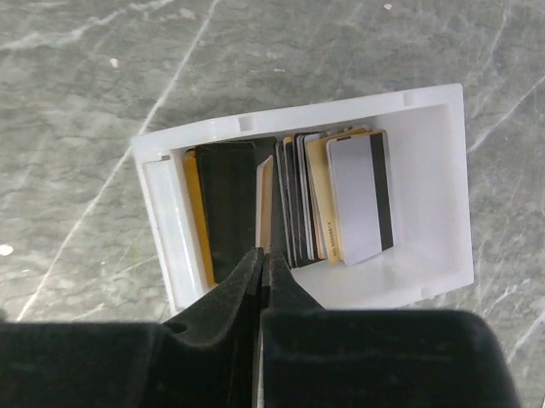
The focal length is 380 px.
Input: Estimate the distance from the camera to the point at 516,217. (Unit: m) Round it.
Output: Approximately 0.33 meters.
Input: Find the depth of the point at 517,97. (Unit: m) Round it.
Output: Approximately 0.32 meters.
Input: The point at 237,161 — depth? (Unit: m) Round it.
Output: Somewhere near 0.24 meters.
